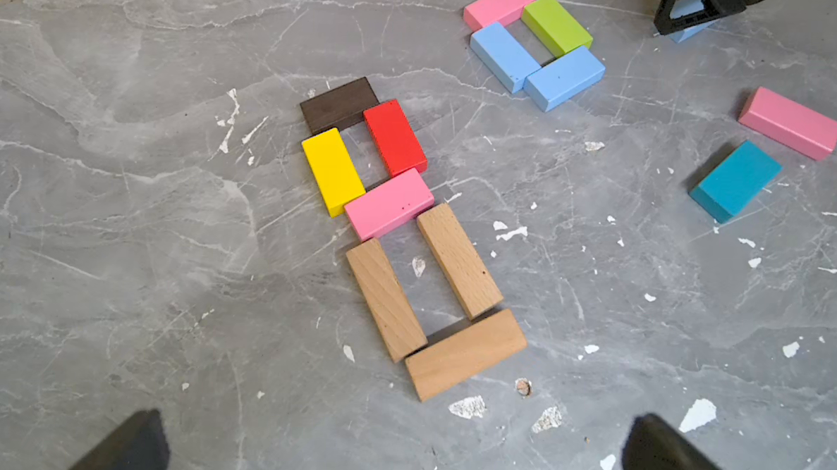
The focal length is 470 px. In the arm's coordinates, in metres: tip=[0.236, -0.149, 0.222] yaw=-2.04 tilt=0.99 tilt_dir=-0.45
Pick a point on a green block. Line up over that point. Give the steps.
Green block: pixel (558, 30)
Where the gripper would land: (397, 453)
Offset right in the picture ≈ 0.142 m
Offset up in the picture ≈ 0.295 m
Picture right, in the arm's axes = (cos(yaw), sin(yaw)) = (cos(-2.04), sin(-2.04)) = (-0.452, -0.892)
Picture up, in the arm's axes = (-sin(yaw), cos(yaw)) = (0.892, -0.452)
Move = offset right * picture right + offset up * picture up = 0.142 * (-0.452, -0.892) + 0.295 * (0.892, -0.452) = (0.199, -0.260) m
Goal = tip + move = (0.236, -0.149) + (0.199, -0.260) = (0.435, -0.409) m
Distance to move = sqrt(0.199^2 + (-0.260)^2) = 0.327 m
Already lined up (within 0.02 m)? 0.327 >= 0.02, so no
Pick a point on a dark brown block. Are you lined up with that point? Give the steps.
Dark brown block: pixel (337, 109)
Where the gripper would land: (397, 453)
Offset right in the picture ≈ -0.045 m
Offset up in the picture ≈ 0.226 m
Picture right, in the arm's axes = (cos(yaw), sin(yaw)) = (cos(-2.04), sin(-2.04)) = (-0.452, -0.892)
Picture up, in the arm's axes = (-sin(yaw), cos(yaw)) = (0.892, -0.452)
Move = offset right * picture right + offset up * picture up = -0.045 * (-0.452, -0.892) + 0.226 * (0.892, -0.452) = (0.222, -0.062) m
Goal = tip + move = (0.236, -0.149) + (0.222, -0.062) = (0.458, -0.211) m
Distance to move = sqrt(0.222^2 + (-0.062)^2) = 0.230 m
Lined up (within 0.02 m)? 0.230 >= 0.02, so no
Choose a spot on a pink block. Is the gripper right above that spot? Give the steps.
Pink block: pixel (779, 118)
Where the gripper would land: (397, 453)
Offset right in the picture ≈ 0.291 m
Offset up in the picture ≈ 0.205 m
Picture right, in the arm's axes = (cos(yaw), sin(yaw)) = (cos(-2.04), sin(-2.04)) = (-0.452, -0.892)
Picture up, in the arm's axes = (-sin(yaw), cos(yaw)) = (0.892, -0.452)
Move = offset right * picture right + offset up * picture up = 0.291 * (-0.452, -0.892) + 0.205 * (0.892, -0.452) = (0.051, -0.352) m
Goal = tip + move = (0.236, -0.149) + (0.051, -0.352) = (0.287, -0.501) m
Distance to move = sqrt(0.051^2 + (-0.352)^2) = 0.356 m
Lined up (within 0.02 m)? 0.356 >= 0.02, so no
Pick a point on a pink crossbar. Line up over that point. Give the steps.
Pink crossbar: pixel (497, 6)
Where the gripper would land: (397, 453)
Offset right in the picture ≈ 0.094 m
Offset up in the picture ≈ 0.326 m
Picture right, in the arm's axes = (cos(yaw), sin(yaw)) = (cos(-2.04), sin(-2.04)) = (-0.452, -0.892)
Picture up, in the arm's axes = (-sin(yaw), cos(yaw)) = (0.892, -0.452)
Move = offset right * picture right + offset up * picture up = 0.094 * (-0.452, -0.892) + 0.326 * (0.892, -0.452) = (0.248, -0.231) m
Goal = tip + move = (0.236, -0.149) + (0.248, -0.231) = (0.484, -0.380) m
Distance to move = sqrt(0.248^2 + (-0.231)^2) = 0.339 m
Already lined up (within 0.02 m)? 0.339 >= 0.02, so no
